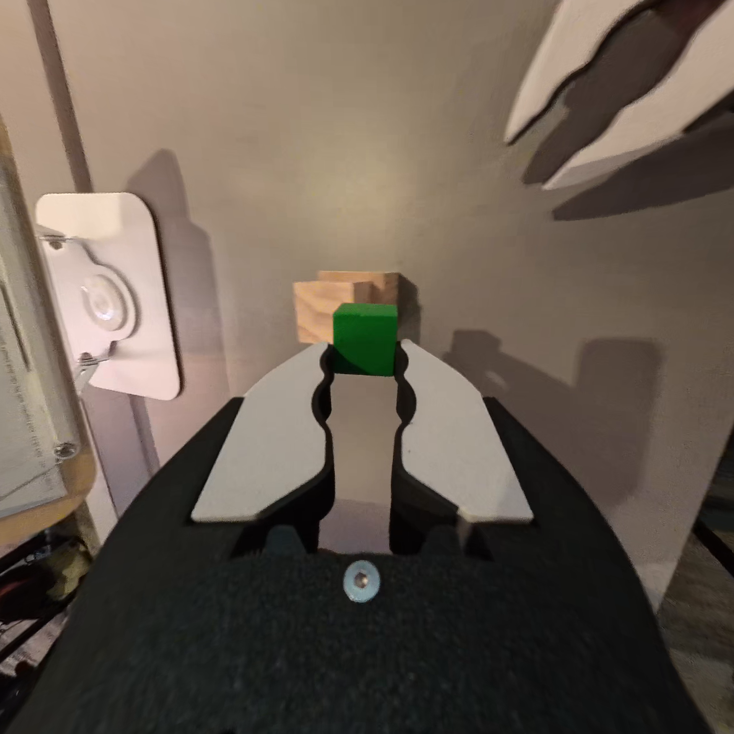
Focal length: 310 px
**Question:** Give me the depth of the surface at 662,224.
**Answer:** 8.0 inches

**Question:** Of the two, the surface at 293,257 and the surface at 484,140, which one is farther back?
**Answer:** The surface at 293,257

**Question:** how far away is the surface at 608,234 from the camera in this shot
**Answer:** 8.4 inches

